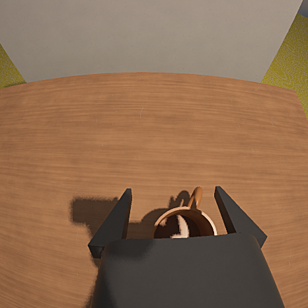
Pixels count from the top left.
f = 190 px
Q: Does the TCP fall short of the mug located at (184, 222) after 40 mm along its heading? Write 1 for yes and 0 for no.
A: 1
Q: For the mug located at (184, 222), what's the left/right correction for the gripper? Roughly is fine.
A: I'd say 27 mm right.
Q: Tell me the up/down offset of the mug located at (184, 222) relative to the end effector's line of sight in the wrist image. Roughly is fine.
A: Move 106 mm down.
